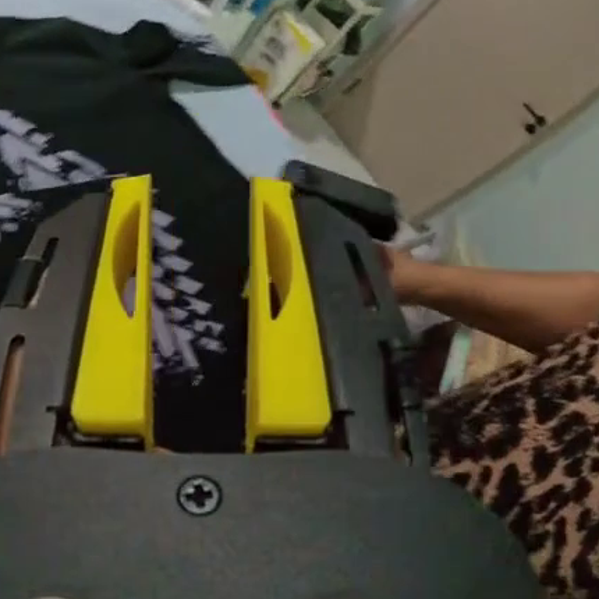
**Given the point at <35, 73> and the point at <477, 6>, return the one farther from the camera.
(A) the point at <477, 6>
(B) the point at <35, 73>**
(A) the point at <477, 6>

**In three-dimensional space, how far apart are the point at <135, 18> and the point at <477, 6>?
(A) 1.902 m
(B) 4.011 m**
(A) 1.902 m

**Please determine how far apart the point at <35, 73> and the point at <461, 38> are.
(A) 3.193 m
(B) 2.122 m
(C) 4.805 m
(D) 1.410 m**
(B) 2.122 m

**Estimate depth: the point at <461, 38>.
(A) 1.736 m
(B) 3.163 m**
(A) 1.736 m

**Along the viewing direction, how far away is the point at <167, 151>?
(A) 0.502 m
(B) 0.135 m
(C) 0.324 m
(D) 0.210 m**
(A) 0.502 m

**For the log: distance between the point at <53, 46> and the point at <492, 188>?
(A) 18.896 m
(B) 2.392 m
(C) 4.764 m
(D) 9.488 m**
(B) 2.392 m

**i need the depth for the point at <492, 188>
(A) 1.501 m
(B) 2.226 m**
(B) 2.226 m

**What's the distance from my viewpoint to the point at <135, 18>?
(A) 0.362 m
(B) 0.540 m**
(B) 0.540 m

